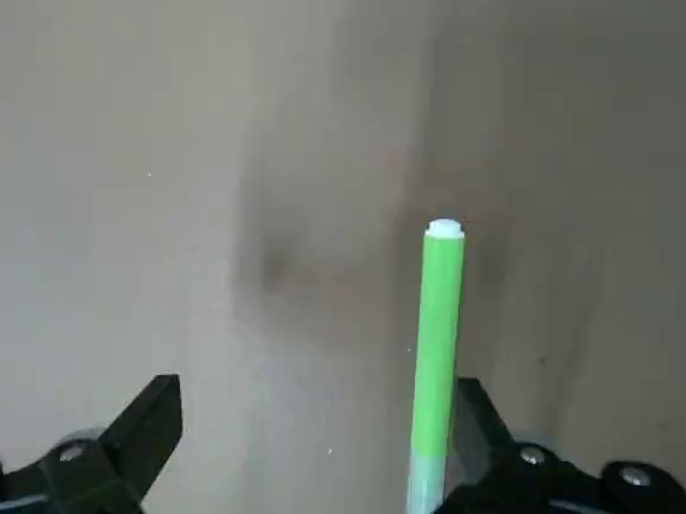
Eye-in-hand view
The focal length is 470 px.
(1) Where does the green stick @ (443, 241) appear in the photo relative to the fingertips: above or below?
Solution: above
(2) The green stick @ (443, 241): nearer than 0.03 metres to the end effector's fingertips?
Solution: no
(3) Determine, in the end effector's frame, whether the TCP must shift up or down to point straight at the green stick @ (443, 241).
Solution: up
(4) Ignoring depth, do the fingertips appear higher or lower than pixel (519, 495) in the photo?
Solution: higher
